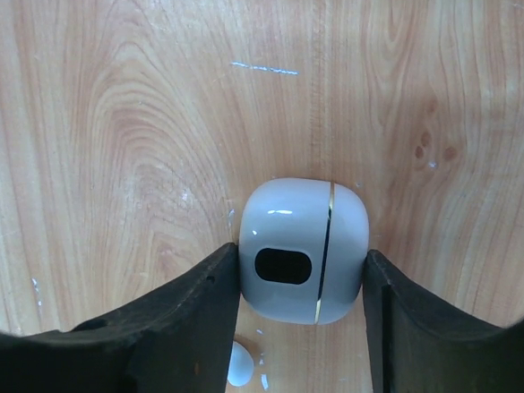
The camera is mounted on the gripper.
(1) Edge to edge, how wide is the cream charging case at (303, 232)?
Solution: Approximately 0.043 metres
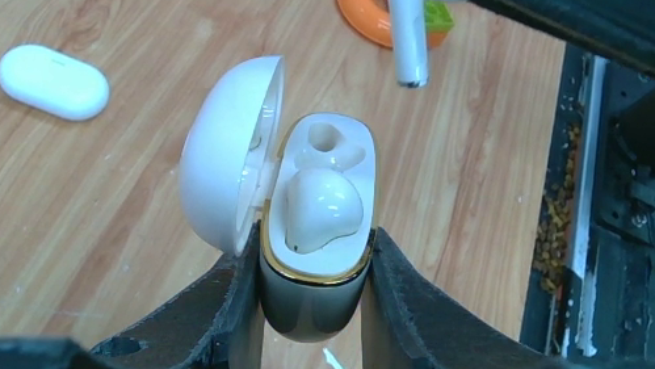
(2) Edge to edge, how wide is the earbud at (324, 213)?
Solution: Approximately 0.015 metres
